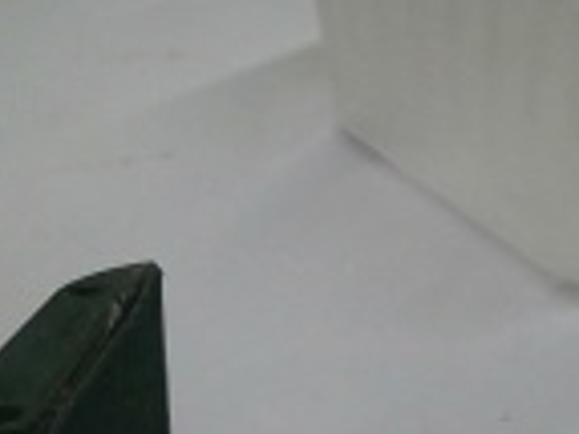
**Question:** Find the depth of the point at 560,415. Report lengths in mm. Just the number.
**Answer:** 213

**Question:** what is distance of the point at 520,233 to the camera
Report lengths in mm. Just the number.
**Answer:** 245

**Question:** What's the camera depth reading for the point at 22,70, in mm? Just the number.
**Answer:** 366

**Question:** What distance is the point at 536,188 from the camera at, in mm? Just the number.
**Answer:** 228

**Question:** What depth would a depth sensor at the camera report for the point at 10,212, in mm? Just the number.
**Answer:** 295

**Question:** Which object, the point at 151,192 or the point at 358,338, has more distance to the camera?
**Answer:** point at 151,192

